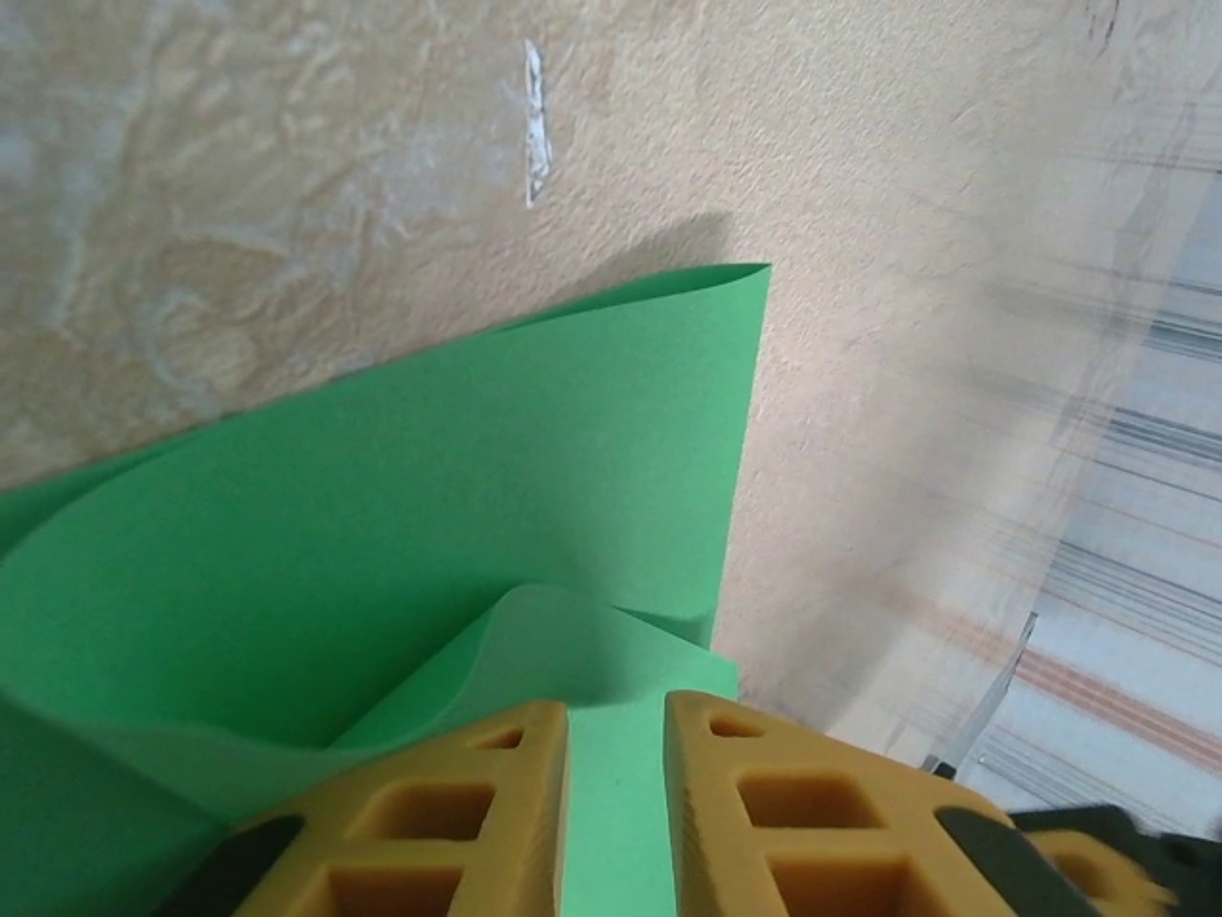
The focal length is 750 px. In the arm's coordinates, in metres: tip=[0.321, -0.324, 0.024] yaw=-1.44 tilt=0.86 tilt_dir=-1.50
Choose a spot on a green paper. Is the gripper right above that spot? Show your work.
Green paper: at (382, 554)
Spot straight below the gripper: (577, 703)
Error right in the image ≈ -0.023 m
Error up in the image ≈ 0.035 m
Image right, in the arm's axes = (cos(yaw), sin(yaw)) = (cos(-1.44), sin(-1.44)) = (0.130, -0.991)
Image up, in the arm's axes = (-sin(yaw), cos(yaw)) = (0.991, 0.130)
Move = error right · image right + error up · image up = -0.023 · (0.130, -0.991) + 0.035 · (0.991, 0.130) = (0.032, 0.027) m
Target = tip + move = (0.321, -0.324) + (0.032, 0.027) = (0.353, -0.297) m
Distance to move = √(0.032² + 0.027²) = 0.042 m
Lined up (within 0.02 m)? 0.042 ≥ 0.02, so no
